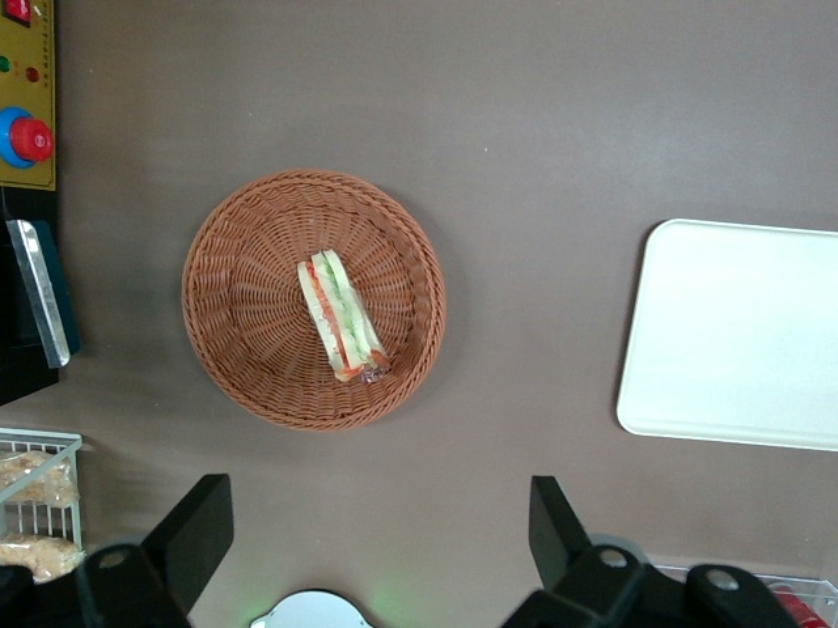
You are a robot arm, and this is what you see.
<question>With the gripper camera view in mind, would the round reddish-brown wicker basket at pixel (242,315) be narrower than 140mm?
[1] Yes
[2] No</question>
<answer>2</answer>
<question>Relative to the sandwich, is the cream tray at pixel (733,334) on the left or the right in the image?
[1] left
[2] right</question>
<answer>2</answer>
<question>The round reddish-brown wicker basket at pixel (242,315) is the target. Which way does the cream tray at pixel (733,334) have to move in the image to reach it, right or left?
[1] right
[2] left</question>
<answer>2</answer>
